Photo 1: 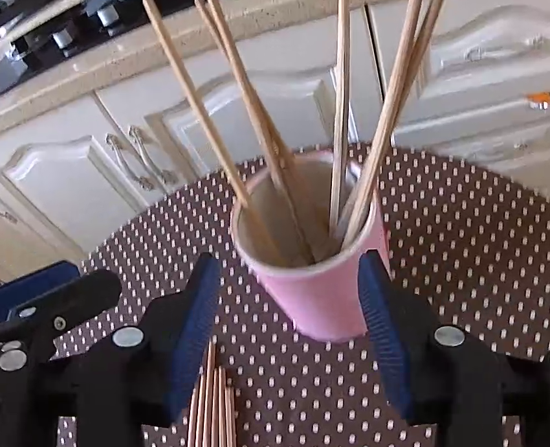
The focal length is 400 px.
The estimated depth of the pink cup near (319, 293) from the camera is 21 cm.
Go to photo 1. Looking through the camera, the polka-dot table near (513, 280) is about 25 cm away.
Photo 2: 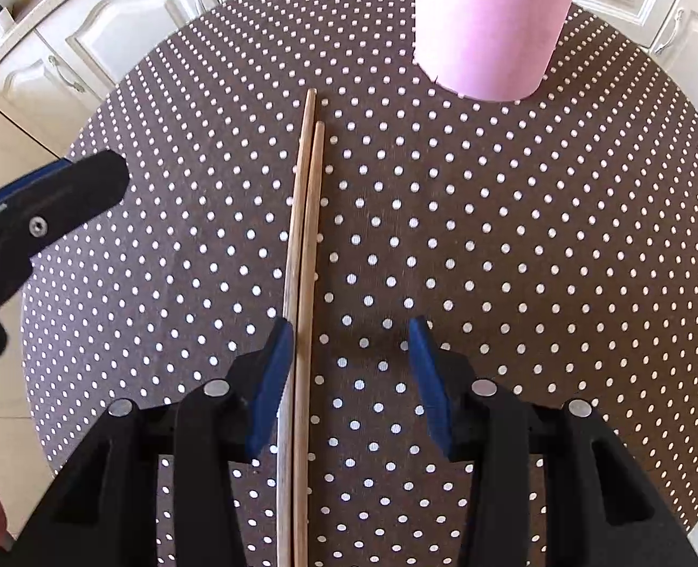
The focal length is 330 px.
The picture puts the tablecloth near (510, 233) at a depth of 13 cm.
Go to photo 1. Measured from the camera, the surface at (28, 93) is 53 cm away.
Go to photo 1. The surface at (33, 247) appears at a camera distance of 90 cm.
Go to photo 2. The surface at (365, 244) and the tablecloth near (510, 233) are 6 cm apart.
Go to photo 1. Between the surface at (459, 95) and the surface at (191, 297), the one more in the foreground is the surface at (191, 297).
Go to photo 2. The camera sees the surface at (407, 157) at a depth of 15 cm.
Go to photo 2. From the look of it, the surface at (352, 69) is 16 cm from the camera.
